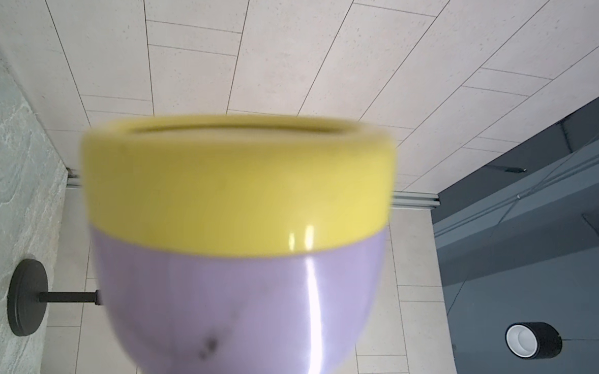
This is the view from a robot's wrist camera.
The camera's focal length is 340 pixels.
How far into the scene is point [332, 292], counting from the camera in centimeters? A rough figure will do.
6
distance camera point [307, 351]
Answer in centimeters. A rough figure will do.
6
From point [307, 351], how far is point [591, 52] in centimeters? A rough figure will do.
72
Depth reading at point [59, 24] in centimeters? A rough figure will do.
42
Estimate depth: point [265, 48]. Answer in centimeters. A rough figure will do.
51
From the camera, how far is point [481, 132] in centimeters? A rough figure will do.
76
